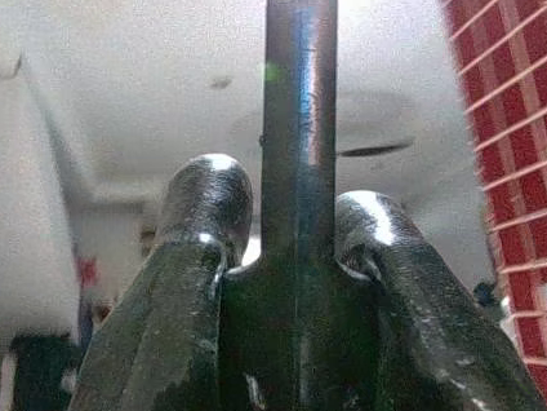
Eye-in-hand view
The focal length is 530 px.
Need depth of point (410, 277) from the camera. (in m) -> Its depth is about 0.067 meters.
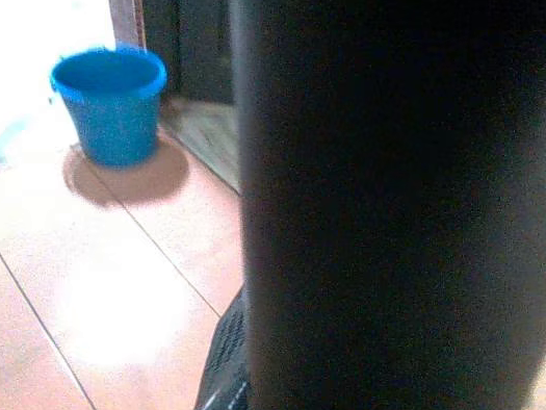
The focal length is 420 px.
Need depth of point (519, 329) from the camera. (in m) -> Its depth is about 0.062 meters.
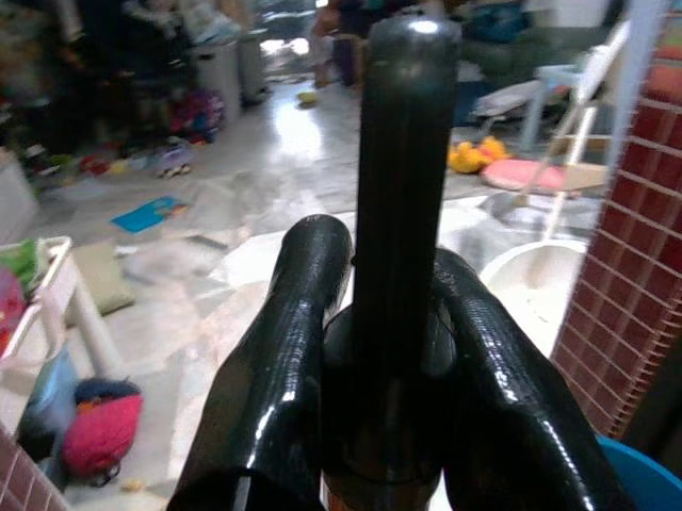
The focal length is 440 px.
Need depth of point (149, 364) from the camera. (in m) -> Its depth is about 1.135 meters.
